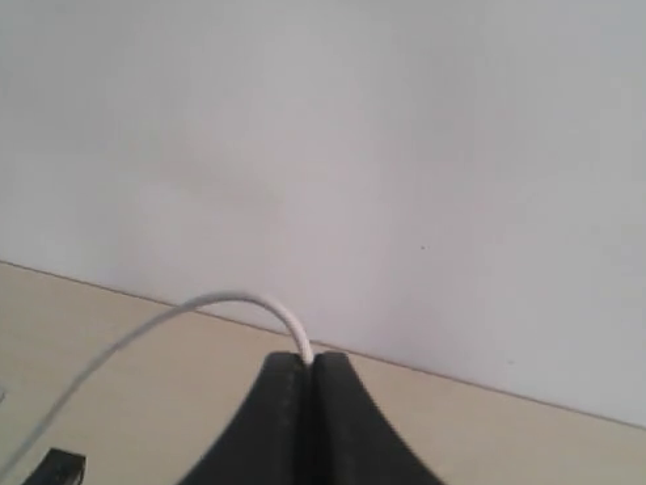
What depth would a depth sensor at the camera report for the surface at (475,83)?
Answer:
47.0 centimetres
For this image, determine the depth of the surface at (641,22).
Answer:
40.7 centimetres
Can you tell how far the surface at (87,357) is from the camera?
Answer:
73.4 centimetres
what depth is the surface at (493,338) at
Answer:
62.6 centimetres
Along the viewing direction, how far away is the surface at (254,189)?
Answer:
61.8 centimetres
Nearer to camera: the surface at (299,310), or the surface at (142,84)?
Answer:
the surface at (142,84)
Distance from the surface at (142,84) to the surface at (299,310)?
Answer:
28.7 centimetres
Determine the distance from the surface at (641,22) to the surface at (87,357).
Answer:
62.8 centimetres
